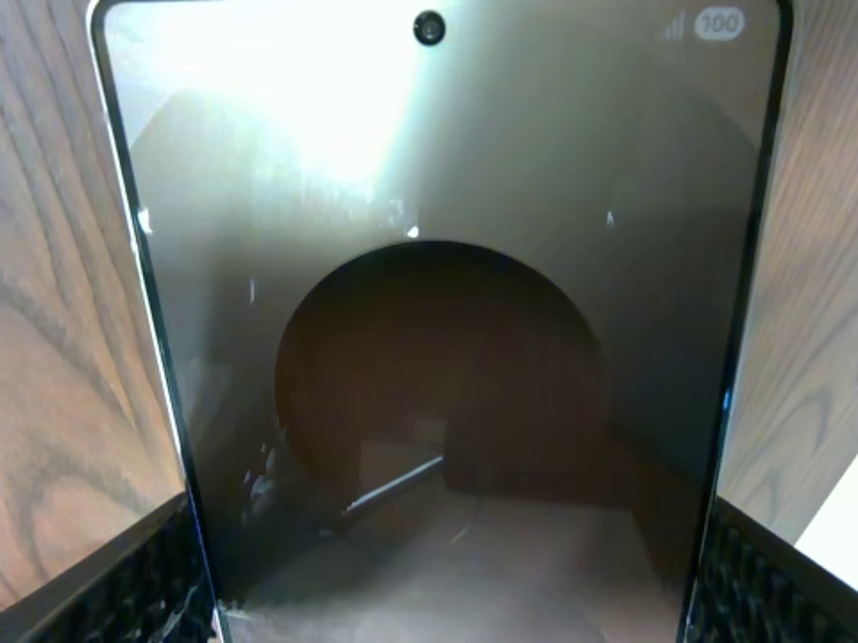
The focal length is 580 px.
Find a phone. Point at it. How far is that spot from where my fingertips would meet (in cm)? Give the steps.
Where the fingertips would meet: at (459, 528), depth ≈ 9.5 cm
Phone: at (444, 181), depth ≈ 7.2 cm
Forward = object depth − fingertip depth = 7.2 − 9.5 = -2.3 cm
Right of the fingertips ≈ -0.2 cm
Down from the fingertips ≈ -5.1 cm
Distance = √(forward² + right² + down²) = √((-2.3)² + (-0.2)² + (-5.1)²) = 5.6 cm
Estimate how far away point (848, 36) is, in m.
0.242
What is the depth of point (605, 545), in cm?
8.7
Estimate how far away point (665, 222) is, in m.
0.072
